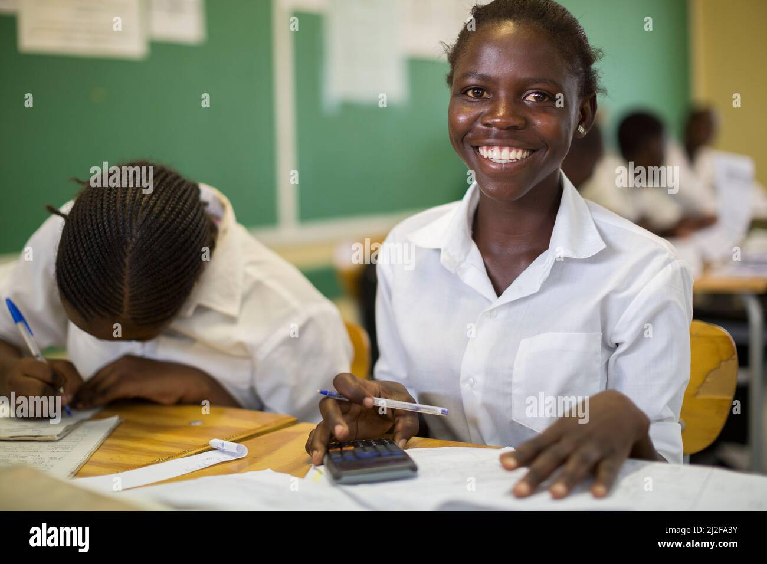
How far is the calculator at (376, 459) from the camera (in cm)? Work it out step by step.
Edges: (324, 466), (411, 457)
Physical span ≈ 11.0 cm
Span in pixels = √((411 − 324)² + (466 − 457)²) = 87 px
Focal length ≈ 740 px
Distance = focal length × physical span / span in pixels = 740 × 11.0 / 87 = 93.6 cm
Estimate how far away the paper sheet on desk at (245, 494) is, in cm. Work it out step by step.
Edges: (122, 494), (343, 494)
Physical span ≈ 26.3 cm
Span in pixels = 343 − 122 = 221 px
Distance = focal length × physical span / span in pixels = 740 × 26.3 / 221 = 88.1 cm
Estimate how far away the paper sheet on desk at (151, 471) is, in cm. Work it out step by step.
Edges: (92, 489), (243, 444)
Physical span ≈ 21.6 cm
Span in pixels = √((243 − 92)² + (489 − 444)²) = 158 px
Distance = focal length × physical span / span in pixels = 740 × 21.6 / 158 = 101.2 cm
